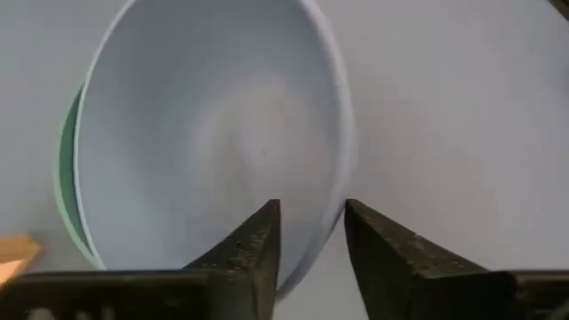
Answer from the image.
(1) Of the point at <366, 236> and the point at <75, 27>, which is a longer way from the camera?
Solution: The point at <75, 27>.
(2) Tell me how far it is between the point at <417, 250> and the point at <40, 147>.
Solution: 0.317 m.
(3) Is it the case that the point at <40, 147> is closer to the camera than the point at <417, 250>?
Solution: No.
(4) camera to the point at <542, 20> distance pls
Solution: 0.256 m.
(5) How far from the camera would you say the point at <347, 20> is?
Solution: 0.262 m.
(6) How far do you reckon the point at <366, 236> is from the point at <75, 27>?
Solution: 0.326 m.
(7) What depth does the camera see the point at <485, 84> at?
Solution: 0.250 m.
